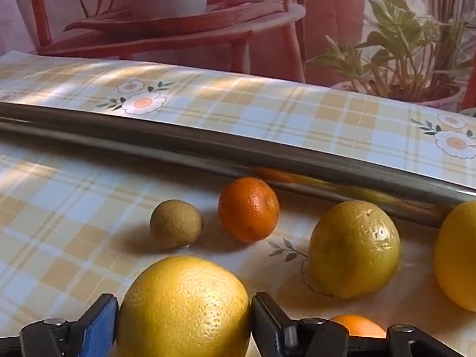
Approaching the greenish lemon at (x=355, y=249) to sweep it over to the mandarin at (x=249, y=209): come at it from the right or left, in camera terms? right
A pointer held at the greenish lemon at (x=355, y=249) should indicate the mandarin at (x=249, y=209). Which way in the image does it aim horizontally, left or right? left
